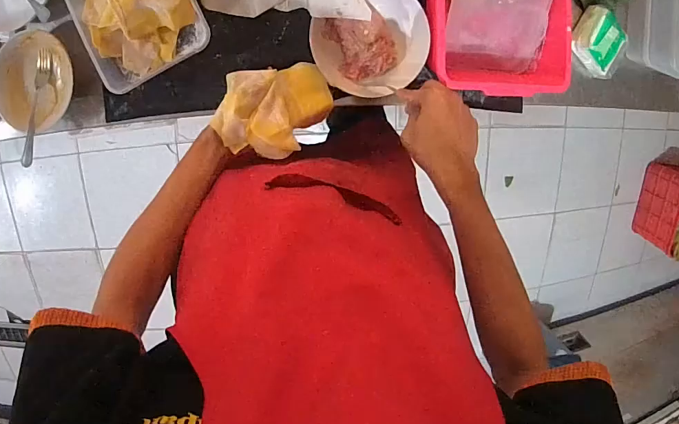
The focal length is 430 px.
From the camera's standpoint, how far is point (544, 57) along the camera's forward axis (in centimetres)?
60.1

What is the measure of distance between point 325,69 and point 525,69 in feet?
1.126

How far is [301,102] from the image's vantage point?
572mm

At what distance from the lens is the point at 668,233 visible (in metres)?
1.720

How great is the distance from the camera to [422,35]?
57.2cm

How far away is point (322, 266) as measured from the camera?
0.351m

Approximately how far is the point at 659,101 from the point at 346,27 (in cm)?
71.7

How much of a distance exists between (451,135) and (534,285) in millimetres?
1792

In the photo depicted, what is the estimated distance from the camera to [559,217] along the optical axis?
1872mm

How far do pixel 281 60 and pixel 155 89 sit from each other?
197 millimetres

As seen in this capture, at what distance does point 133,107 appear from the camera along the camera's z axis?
0.581 meters

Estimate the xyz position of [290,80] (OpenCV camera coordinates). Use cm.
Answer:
(-6.7, -18.2, 56.5)

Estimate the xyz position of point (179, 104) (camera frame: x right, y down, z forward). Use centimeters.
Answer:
(-24.5, -16.4, 60.2)

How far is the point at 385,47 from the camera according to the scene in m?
0.571

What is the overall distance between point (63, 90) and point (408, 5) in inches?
21.10

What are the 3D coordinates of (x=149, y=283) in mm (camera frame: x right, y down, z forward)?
(-211, 82, 437)

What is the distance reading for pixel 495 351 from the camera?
453 millimetres

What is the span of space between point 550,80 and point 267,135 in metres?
0.442
